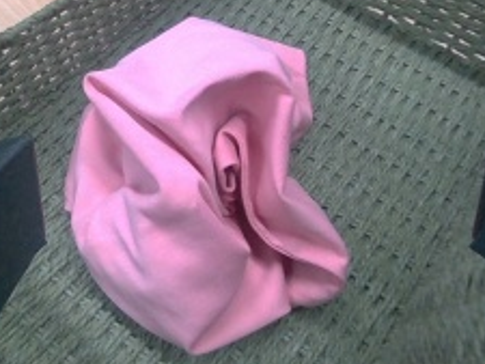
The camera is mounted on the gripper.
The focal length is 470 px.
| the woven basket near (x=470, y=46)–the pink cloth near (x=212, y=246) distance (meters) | 0.25 |
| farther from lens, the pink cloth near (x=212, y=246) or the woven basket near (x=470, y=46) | woven basket |
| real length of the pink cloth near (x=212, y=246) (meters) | 0.16 |
